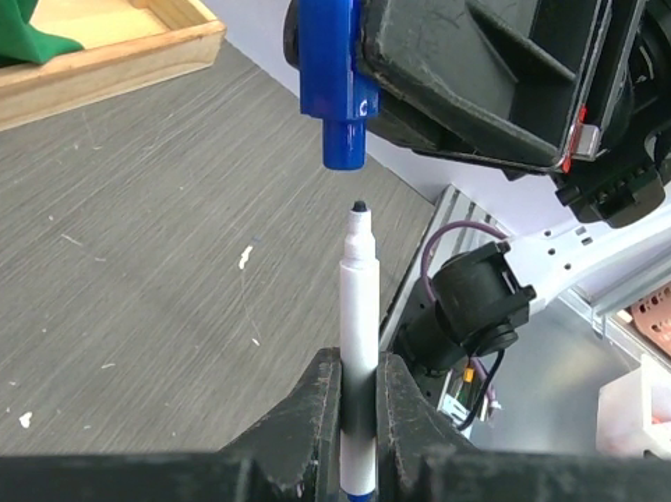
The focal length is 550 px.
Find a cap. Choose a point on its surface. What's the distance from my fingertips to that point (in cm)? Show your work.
Where the fingertips would meet: pixel (353, 363), depth: about 14.9 cm
Cap: pixel (332, 62), depth: about 10.2 cm
Ahead = object depth - fingertip depth = 10.2 - 14.9 = -4.7 cm
Right of the fingertips: about -0.3 cm
Down from the fingertips: about -6.2 cm
Total distance = sqrt(ahead^2 + right^2 + down^2) = sqrt((-4.7)^2 + (-0.3)^2 + (-6.2)^2) = 7.8 cm
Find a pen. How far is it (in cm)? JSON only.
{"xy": [357, 354], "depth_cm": 12.9}
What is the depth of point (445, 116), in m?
0.13
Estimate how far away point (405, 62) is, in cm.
10.5
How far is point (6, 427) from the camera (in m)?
0.35
